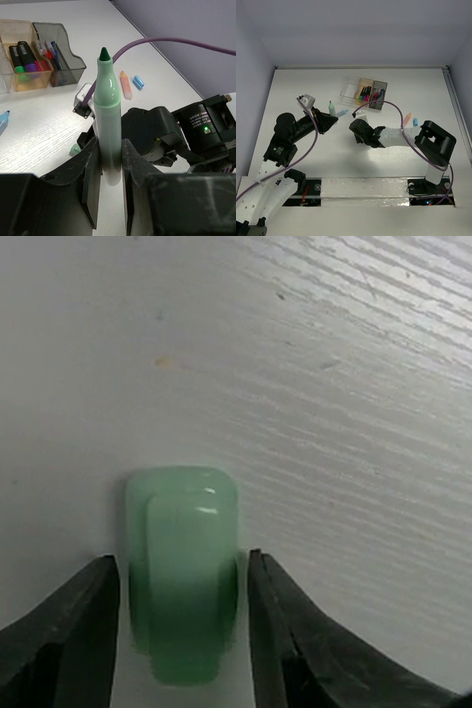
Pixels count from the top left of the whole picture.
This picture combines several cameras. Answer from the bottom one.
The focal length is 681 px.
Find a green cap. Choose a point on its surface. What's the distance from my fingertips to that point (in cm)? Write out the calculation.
Where the fingertips would meet: pixel (182, 572), depth ≈ 14.9 cm
Green cap: pixel (186, 549), depth ≈ 14.6 cm
Forward = object depth − fingertip depth = 14.6 − 14.9 = -0.3 cm
Right of the fingertips ≈ 0.1 cm
Down from the fingertips ≈ -0.5 cm
Distance = √(forward² + right² + down²) = √((-0.3)² + 0.1² + (-0.5)²) = 0.6 cm
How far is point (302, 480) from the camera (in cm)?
15.5
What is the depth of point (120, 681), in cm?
16.0
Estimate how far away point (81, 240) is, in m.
0.147
